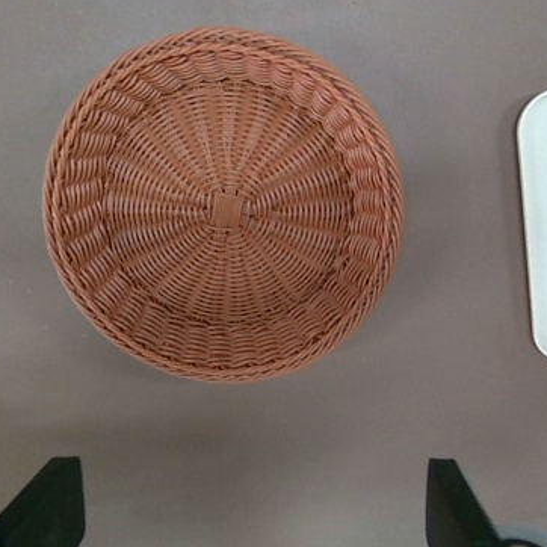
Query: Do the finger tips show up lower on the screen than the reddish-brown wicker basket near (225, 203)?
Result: Yes.
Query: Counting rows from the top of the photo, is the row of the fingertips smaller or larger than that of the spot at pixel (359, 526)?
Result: The row number is smaller for the fingertips.
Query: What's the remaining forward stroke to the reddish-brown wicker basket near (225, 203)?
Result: About 367 mm along the axis.
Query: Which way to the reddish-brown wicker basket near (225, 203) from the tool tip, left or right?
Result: Left, as far as I can tell.
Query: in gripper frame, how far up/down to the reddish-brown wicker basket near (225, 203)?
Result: It's 60 mm up in the gripper's frame.
